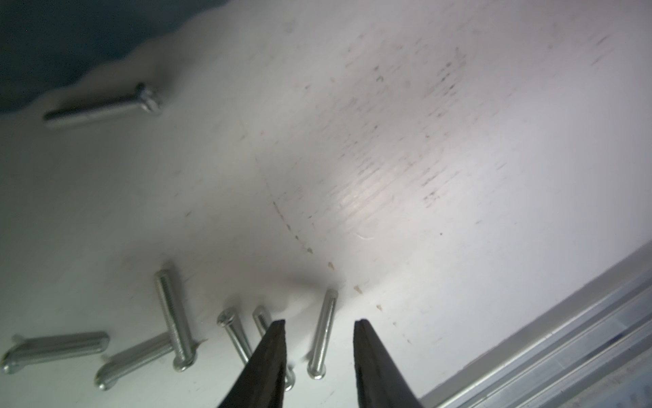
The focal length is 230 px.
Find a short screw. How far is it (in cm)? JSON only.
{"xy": [168, 296], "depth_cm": 9.3}
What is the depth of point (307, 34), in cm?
7.4
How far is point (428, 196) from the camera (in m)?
0.10
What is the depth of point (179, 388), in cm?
11.1
